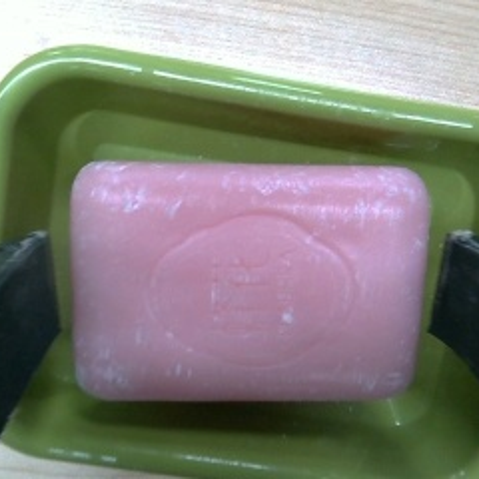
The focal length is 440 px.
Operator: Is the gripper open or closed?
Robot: The gripper is open, with its fingers wide apart.
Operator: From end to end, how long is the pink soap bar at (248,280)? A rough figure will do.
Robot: Somewhere around 60 mm.
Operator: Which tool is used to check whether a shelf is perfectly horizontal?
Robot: A spirit level
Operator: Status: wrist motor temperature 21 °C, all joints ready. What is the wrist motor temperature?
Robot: 21 °C
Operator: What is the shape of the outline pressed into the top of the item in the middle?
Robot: The outline is roughly oval.
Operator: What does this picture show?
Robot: A pink bar of soap sits in a green dish on a pale wooden surface, with a dark gripper finger on either side of it.
